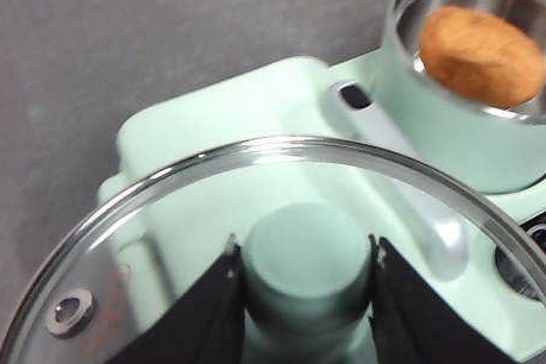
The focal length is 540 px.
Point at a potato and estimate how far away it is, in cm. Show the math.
Position in the image: (479, 57)
Edge pixels: (421, 27), (541, 87)
Size in pixels = √((541 − 421)² + (87 − 27)²) = 134 px
True size ≈ 9.3 cm
Depth = focal length × true size / size in pixels = 540 × 9.3 / 134 = 37.5 cm
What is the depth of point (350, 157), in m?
0.189
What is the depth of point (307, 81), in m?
0.406
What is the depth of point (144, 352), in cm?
7.9
